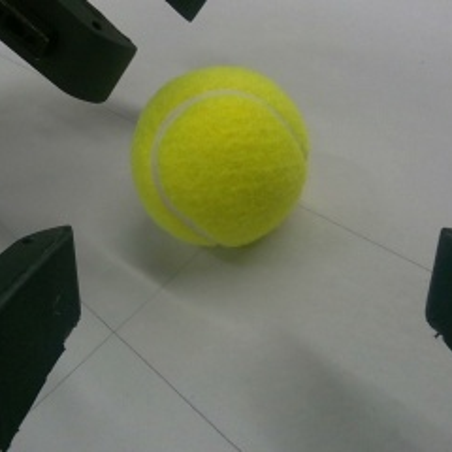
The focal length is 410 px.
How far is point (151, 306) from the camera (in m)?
0.16
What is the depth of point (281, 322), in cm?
14.6
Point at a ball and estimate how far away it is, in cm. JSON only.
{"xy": [221, 157], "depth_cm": 12.5}
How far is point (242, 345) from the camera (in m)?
0.14
